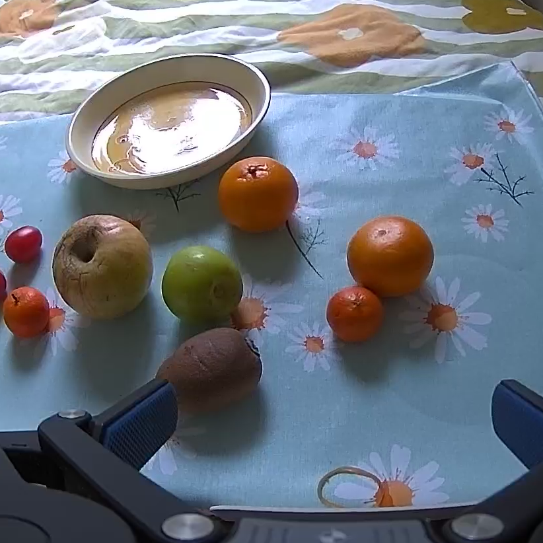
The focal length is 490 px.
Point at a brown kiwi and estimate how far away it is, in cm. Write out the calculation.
Location: (213, 369)
Endpoints: (190, 338), (233, 402)
Size in the image = √((233 - 190)² + (402 - 338)²) = 77 px
True size ≈ 4.6 cm
Depth = focal length · true size / size in the image = 490 · 4.6 / 77 = 29.3 cm
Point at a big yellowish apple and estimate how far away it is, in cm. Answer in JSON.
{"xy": [102, 262], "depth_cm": 29.4}
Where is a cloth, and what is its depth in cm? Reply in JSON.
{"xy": [517, 298], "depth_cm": 34.5}
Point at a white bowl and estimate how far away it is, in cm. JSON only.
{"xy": [227, 71], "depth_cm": 48.1}
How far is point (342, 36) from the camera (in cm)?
90.9
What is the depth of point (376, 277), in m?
0.321
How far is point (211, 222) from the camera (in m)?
0.389
